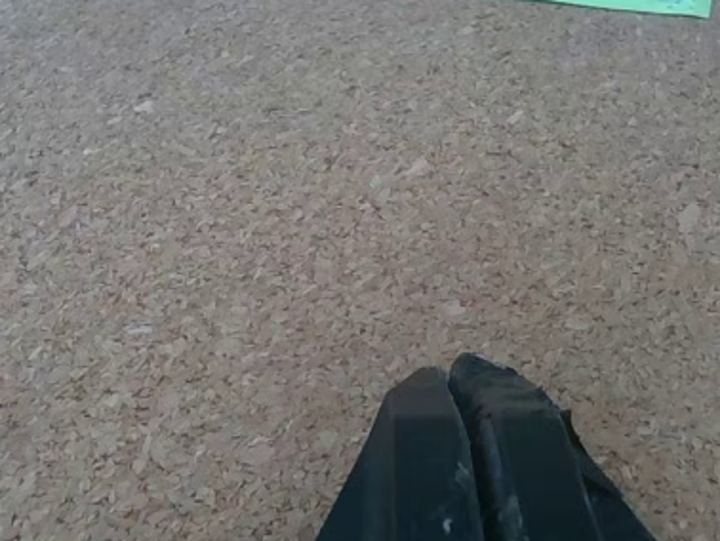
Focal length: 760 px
Where along the depth axis is the spot at (263,273), counting from the camera? -> It's 12.6 cm away.
How much distance separates the camera from the spot at (0,427)? -> The spot at (0,427) sits about 10.8 cm away.
Say how much deeper the spot at (610,63) sits than the spot at (174,454). -> Just about 5.8 cm.
How much is the distance from the spot at (366,166) to the spot at (263,273)? -> Approximately 3.2 cm.
hey which is further back, the spot at (380,397) or the spot at (52,260) -> I think the spot at (52,260).
distance from camera to the spot at (366,166)? -> Roughly 14.3 cm.
